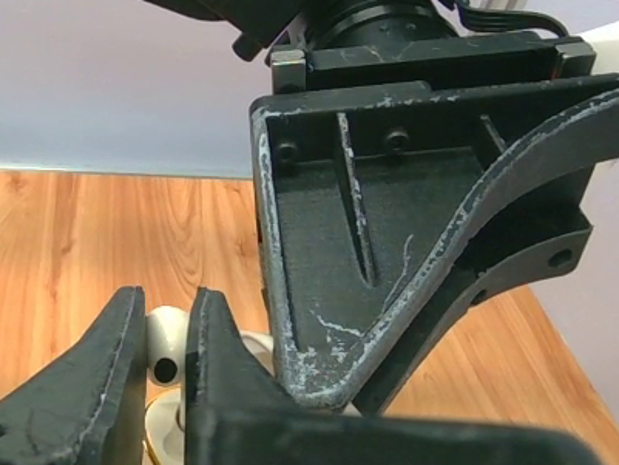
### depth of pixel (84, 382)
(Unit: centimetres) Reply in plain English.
The z-distance from the camera to pixel (84, 382) is 8.8 centimetres.

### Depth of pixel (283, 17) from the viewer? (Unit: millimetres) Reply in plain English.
The depth of pixel (283, 17) is 233 millimetres.

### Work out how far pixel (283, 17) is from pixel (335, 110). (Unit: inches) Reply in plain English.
The vector from pixel (283, 17) to pixel (335, 110) has a length of 2.8 inches.

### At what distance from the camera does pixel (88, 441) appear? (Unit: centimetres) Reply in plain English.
Pixel (88, 441) sits 7.1 centimetres from the camera.

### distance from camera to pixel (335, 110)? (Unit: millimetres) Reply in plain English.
Relative to the camera, pixel (335, 110) sits at a depth of 178 millimetres.

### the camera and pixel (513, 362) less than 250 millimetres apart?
no

